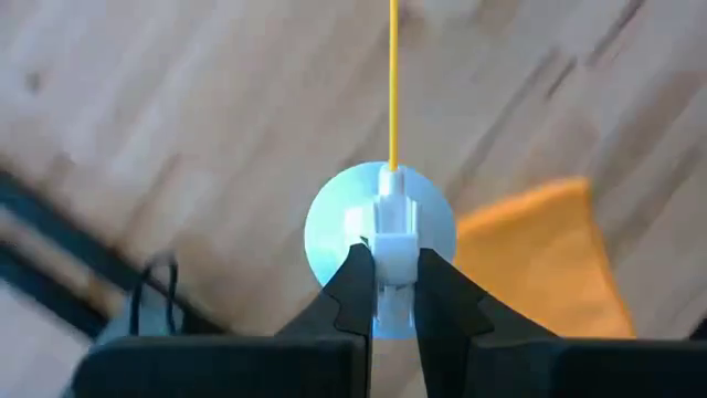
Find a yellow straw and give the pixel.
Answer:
(393, 76)

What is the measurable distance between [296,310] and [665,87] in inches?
16.20

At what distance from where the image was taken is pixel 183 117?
340mm

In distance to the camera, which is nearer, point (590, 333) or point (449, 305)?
point (449, 305)

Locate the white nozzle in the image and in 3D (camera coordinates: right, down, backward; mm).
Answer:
[391,226], at (11, 8, -112)

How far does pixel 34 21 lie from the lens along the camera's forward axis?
337mm

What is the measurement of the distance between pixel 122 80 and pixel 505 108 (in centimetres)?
36.7

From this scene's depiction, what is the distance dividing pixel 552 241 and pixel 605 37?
7.90 inches

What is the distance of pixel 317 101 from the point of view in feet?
1.11

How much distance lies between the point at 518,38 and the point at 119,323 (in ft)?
1.51

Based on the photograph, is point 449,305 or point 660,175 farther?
point 660,175

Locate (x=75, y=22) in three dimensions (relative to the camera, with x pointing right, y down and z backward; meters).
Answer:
(-0.267, -0.171, -0.337)

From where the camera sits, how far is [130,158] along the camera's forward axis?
0.34 m

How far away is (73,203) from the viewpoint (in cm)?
34.3

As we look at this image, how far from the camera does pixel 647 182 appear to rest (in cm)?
34.1

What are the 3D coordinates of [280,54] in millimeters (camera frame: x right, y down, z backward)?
(-72, -139, -337)

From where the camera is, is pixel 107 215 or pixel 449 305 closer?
pixel 449 305

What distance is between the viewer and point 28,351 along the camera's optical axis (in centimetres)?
33.9

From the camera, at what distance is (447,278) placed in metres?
0.08
